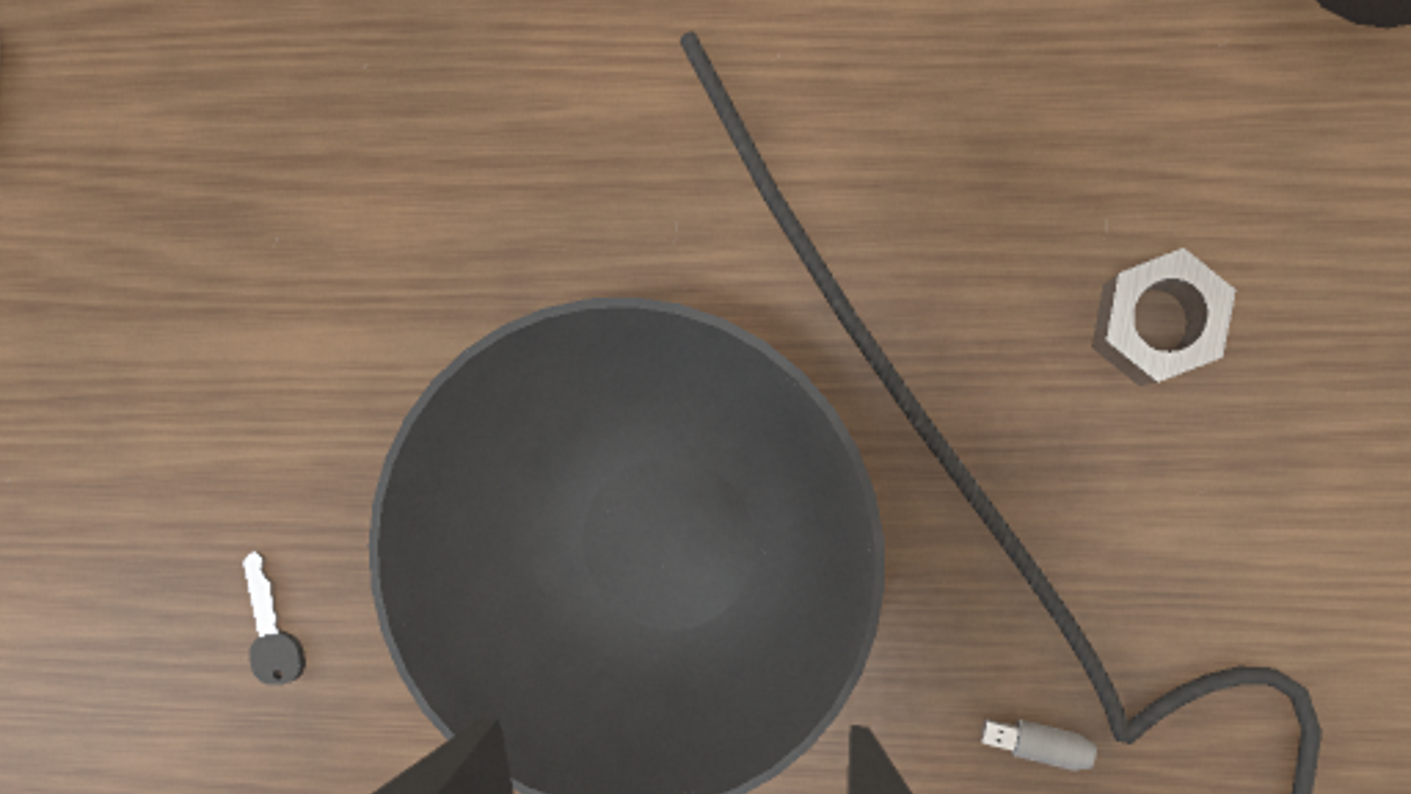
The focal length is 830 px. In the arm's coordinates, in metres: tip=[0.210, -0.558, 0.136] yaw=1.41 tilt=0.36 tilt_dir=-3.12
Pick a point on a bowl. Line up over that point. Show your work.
Bowl: at (629, 555)
Going straight down, the gripper lands at: (808, 567)
Offset right in the image ≈ -0.069 m
Offset up in the image ≈ 0.001 m
Image right, in the arm's axes = (cos(yaw), sin(yaw)) = (cos(1.41), sin(1.41)) = (0.160, 0.987)
Image up, in the arm's axes = (-sin(yaw), cos(yaw)) = (-0.987, 0.160)
Move = offset right × image right + offset up × image up = -0.069 × (0.160, 0.987) + 0.001 × (-0.987, 0.160) = (-0.012, -0.068) m
Goal = tip + move = (0.210, -0.558) + (-0.012, -0.068) = (0.198, -0.626) m
Length of the move = √((-0.012)² + (-0.068)²) = 0.069 m
Lined up before the move (within 0.02 m)? 0.069 ≥ 0.02, so no
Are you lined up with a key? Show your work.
Key: at (271, 638)
Going straight down, the gripper lands at: (808, 567)
Offset right in the image ≈ -0.213 m
Offset up in the image ≈ -0.036 m
Image right, in the arm's axes = (cos(yaw), sin(yaw)) = (cos(1.41), sin(1.41)) = (0.160, 0.987)
Image up, in the arm's axes = (-sin(yaw), cos(yaw)) = (-0.987, 0.160)
Move = offset right × image right + offset up × image up = -0.213 × (0.160, 0.987) + (-0.036) × (-0.987, 0.160) = (0.001, -0.216) m
Goal = tip + move = (0.210, -0.558) + (0.001, -0.216) = (0.211, -0.774) m
Length of the move = √(0.001² + (-0.216)²) = 0.216 m
Lined up (within 0.02 m)? 0.216 ≥ 0.02, so no
